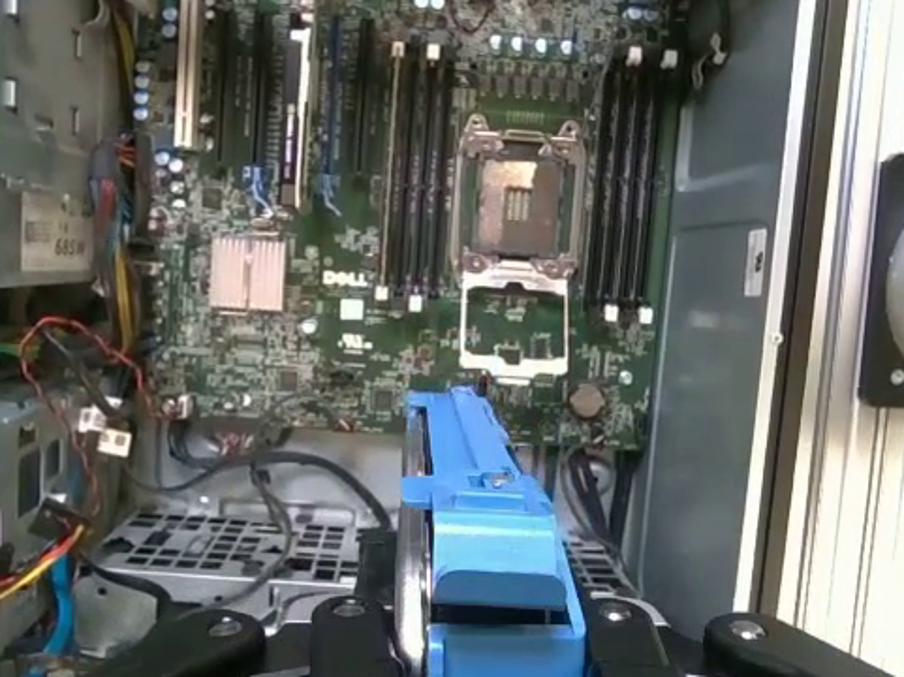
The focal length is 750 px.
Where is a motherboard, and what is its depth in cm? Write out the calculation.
Location: (421, 217)
Edge pixels: (147, 161), (668, 195)
Size in the image = √((668 - 147)² + (195 - 161)²) = 522 px
Real size ≈ 31.2 cm
Distance = focal length · real size / size in the image = 750 · 31.2 / 522 = 44.8 cm
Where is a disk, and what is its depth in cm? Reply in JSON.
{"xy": [489, 570], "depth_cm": 10.1}
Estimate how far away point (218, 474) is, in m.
0.470
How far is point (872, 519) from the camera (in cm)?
49.4
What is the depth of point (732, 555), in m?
0.325
